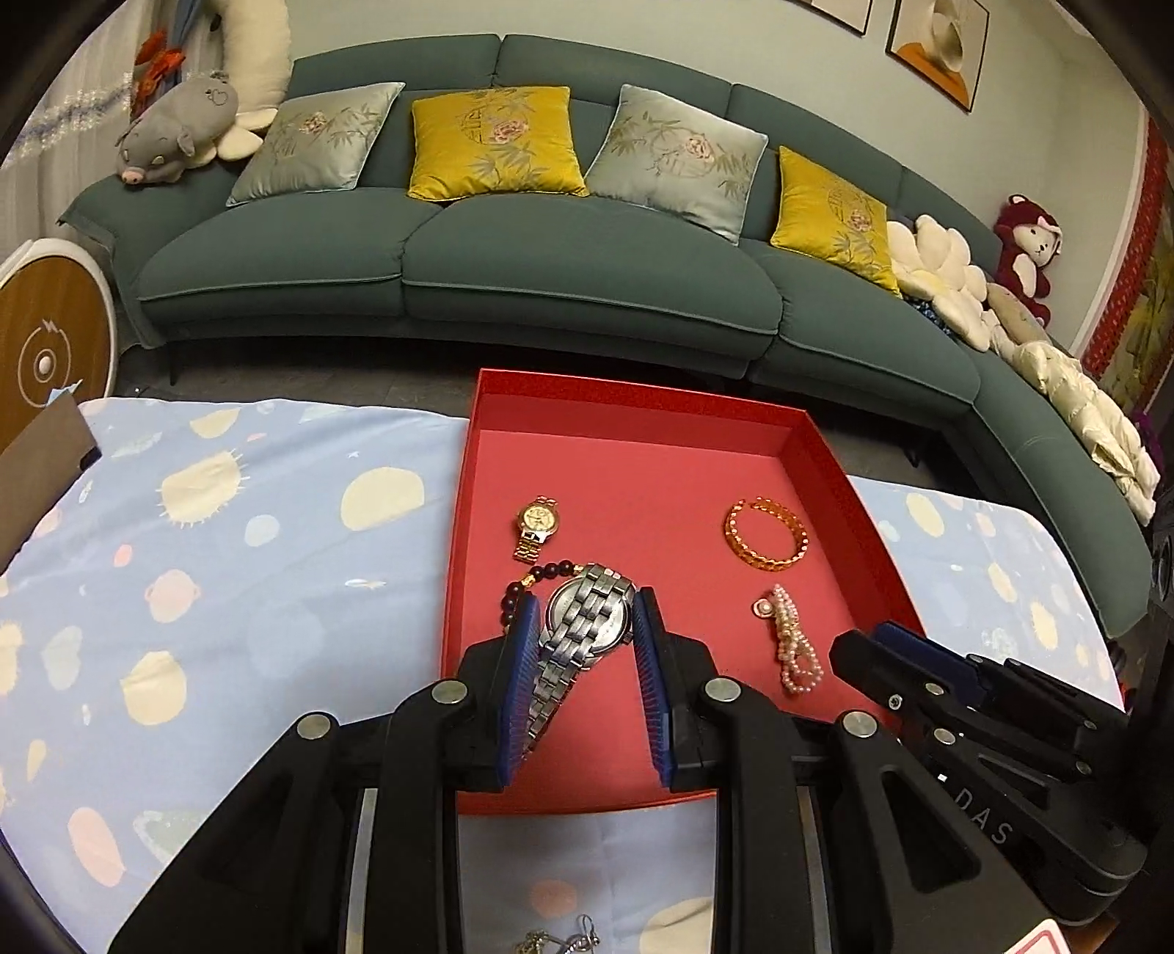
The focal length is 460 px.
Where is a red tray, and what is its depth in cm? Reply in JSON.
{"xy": [646, 468], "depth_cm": 30.8}
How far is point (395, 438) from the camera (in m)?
0.284
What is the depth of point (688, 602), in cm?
24.2
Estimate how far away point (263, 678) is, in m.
0.161
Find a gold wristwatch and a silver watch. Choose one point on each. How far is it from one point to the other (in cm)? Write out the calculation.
Gold wristwatch: pixel (540, 514), depth ≈ 24.6 cm
Silver watch: pixel (588, 610), depth ≈ 12.5 cm
Difference in the image plane ≈ 3.4 cm
Depth difference = 24.6 - 12.5 = 12.1 cm
Distance = √(difference in the image plane² + depth difference²) = √(3.4² + 12.1²) = 12.6 cm
